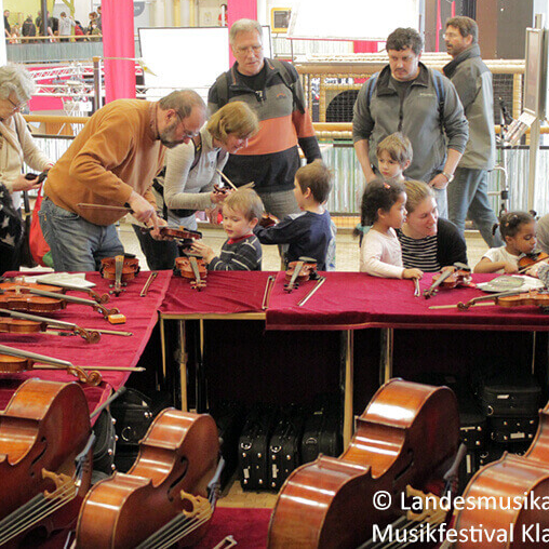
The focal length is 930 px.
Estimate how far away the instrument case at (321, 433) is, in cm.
346.5
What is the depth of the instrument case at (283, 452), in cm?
339.6
